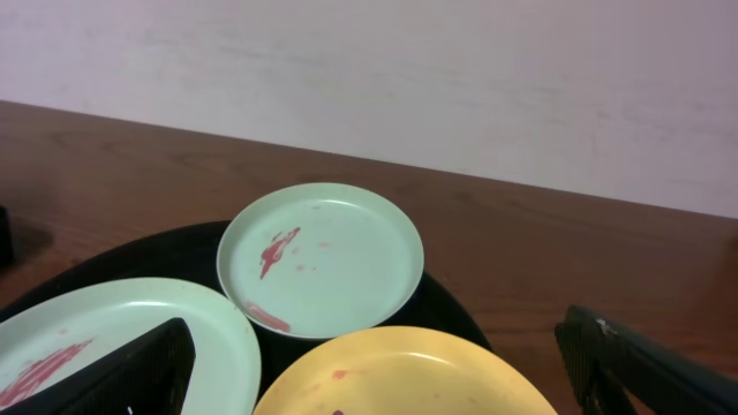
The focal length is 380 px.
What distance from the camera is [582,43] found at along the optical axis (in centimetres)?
49.3

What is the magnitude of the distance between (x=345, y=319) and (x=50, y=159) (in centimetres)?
47.1

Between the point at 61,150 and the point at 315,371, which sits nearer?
the point at 315,371

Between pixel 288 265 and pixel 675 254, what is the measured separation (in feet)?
1.570

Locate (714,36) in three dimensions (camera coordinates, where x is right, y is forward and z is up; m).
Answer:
(0.442, 0.471, 0.215)

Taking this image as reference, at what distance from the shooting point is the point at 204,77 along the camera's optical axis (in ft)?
1.905

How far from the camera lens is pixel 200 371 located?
25.5 cm

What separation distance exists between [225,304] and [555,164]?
514 mm

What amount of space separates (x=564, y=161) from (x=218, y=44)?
0.553 metres

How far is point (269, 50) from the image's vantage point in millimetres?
549

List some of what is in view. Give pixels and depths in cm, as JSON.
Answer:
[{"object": "yellow plate", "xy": [403, 363], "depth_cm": 26.8}, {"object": "back plate", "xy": [321, 259], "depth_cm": 35.8}]

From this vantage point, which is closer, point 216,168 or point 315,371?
point 315,371

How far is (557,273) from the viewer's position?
0.406 metres

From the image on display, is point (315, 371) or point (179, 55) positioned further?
point (179, 55)

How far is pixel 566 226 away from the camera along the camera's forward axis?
0.497 m

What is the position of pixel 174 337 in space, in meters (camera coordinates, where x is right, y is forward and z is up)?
(-0.045, 0.088, -0.031)

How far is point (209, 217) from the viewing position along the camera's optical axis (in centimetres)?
42.2

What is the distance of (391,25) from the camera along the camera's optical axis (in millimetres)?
513
